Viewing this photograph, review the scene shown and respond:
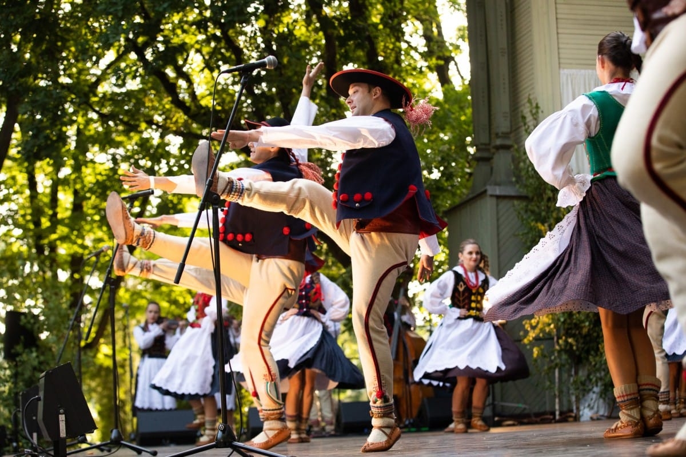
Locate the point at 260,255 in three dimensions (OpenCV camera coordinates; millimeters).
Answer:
(-495, 166, 5312)

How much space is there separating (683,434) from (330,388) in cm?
682

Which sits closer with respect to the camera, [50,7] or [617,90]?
[617,90]

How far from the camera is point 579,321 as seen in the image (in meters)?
9.38

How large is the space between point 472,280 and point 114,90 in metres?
6.83

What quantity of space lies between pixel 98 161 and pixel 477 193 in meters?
6.25

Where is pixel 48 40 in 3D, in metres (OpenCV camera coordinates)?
(-3.96, -2.52, 11.84)

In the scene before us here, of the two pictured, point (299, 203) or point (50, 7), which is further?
point (50, 7)

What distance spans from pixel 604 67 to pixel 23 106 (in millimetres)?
8907

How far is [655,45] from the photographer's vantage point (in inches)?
92.7

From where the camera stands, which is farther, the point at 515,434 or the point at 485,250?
the point at 485,250

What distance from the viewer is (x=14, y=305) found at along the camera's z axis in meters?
11.8

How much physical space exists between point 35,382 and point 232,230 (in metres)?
6.90

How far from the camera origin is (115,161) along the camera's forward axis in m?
13.2

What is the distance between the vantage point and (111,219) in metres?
5.20

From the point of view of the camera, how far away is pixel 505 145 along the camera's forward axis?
35.5 feet

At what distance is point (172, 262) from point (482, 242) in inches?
221

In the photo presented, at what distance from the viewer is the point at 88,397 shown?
18438mm

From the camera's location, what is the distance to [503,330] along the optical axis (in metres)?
8.60

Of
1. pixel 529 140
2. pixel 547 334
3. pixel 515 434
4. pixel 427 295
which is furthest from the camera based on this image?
pixel 547 334

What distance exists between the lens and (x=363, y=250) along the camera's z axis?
443cm

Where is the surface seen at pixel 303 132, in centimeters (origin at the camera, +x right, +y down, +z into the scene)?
(-19, -45, 411)

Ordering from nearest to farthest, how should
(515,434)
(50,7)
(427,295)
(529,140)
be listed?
(529,140), (515,434), (427,295), (50,7)
